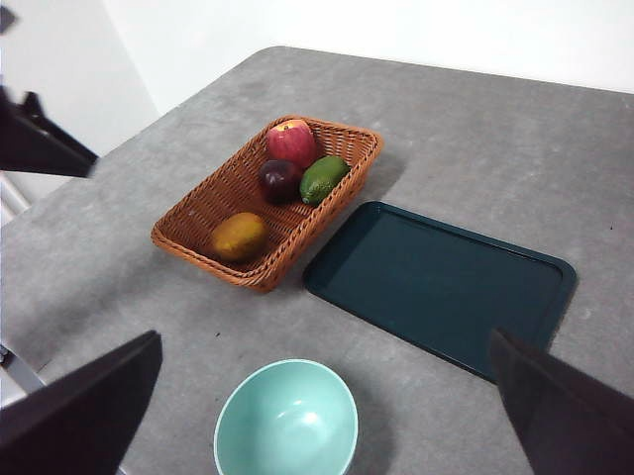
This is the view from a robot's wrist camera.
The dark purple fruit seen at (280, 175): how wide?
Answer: 0.053 metres.
